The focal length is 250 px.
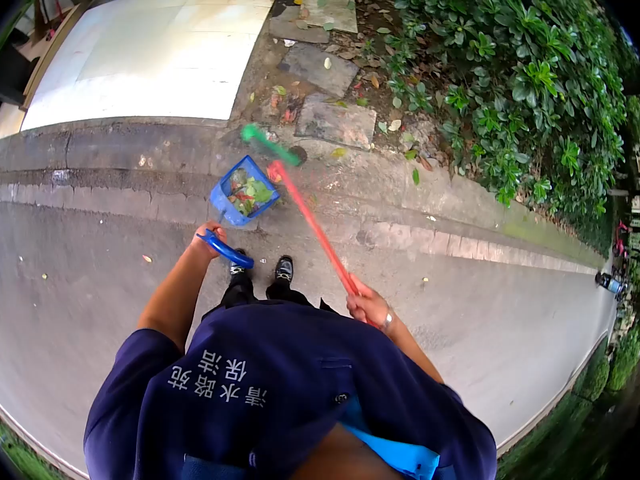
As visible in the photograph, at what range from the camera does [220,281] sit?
1.114 meters

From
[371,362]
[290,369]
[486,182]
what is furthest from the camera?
[486,182]

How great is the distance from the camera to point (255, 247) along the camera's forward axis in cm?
114.9

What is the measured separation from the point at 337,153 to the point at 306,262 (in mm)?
557

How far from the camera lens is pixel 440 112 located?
1233 mm

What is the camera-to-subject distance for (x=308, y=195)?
118.4 cm

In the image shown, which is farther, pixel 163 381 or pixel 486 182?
pixel 486 182

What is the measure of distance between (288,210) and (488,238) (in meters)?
1.483

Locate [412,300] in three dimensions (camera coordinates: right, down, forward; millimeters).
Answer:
(575, 376, 1428)

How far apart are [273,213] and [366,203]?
47.5 centimetres

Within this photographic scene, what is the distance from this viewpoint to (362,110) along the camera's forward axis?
1153 mm

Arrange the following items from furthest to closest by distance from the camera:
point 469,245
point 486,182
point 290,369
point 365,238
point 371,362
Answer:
point 469,245, point 365,238, point 486,182, point 371,362, point 290,369

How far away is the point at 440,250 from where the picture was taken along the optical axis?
143.6 cm

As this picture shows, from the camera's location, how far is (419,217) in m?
1.348

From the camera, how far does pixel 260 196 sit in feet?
3.619

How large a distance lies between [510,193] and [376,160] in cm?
68.1

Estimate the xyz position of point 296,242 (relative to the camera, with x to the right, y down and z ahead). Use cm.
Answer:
(-11.5, 1.2, 121.3)

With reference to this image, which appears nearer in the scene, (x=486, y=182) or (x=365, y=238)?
(x=486, y=182)

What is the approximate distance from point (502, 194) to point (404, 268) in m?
0.729

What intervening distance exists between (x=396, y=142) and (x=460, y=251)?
0.841m

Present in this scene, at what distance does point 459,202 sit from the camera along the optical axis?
1.373m

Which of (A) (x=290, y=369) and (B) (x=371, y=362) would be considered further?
(B) (x=371, y=362)

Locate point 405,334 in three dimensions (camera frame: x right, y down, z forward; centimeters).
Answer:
(16.4, 18.0, 42.7)
